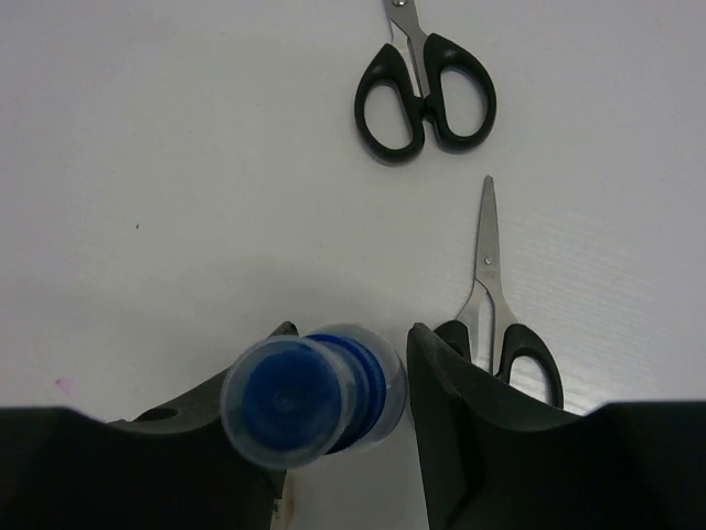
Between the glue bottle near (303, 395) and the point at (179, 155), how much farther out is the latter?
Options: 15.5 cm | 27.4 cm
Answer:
15.5 cm
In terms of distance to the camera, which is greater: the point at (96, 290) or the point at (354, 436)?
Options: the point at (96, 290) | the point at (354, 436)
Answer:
the point at (96, 290)
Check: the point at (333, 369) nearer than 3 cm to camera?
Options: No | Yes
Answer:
No
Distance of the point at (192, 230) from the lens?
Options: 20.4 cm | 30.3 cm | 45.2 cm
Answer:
20.4 cm
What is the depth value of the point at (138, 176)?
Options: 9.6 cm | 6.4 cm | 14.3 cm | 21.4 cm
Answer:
21.4 cm
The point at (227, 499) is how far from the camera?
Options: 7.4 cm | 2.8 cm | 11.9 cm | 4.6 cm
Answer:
7.4 cm
